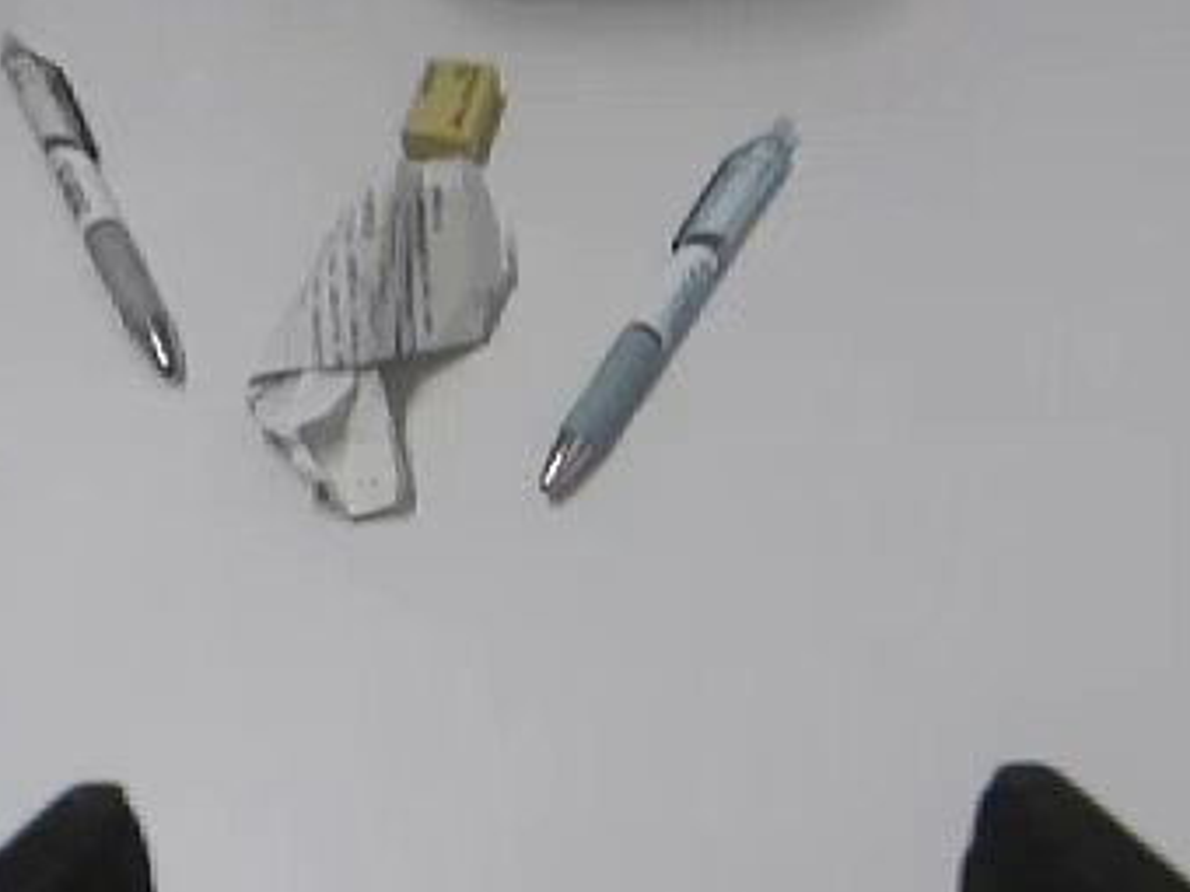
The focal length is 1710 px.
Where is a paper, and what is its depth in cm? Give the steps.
Pixel: (411, 281)
Edge pixels: (309, 481), (464, 164)
Apparent size = √((464 - 309)² + (481 - 164)²) = 353 px
Physical size ≈ 8.9 cm
Depth = focal length × physical size / apparent size = 1710 × 8.9 / 353 = 43.1 cm
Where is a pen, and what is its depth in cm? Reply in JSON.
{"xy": [754, 176], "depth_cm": 46.4}
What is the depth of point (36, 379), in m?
0.434
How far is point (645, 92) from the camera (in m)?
0.495
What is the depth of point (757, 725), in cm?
37.3
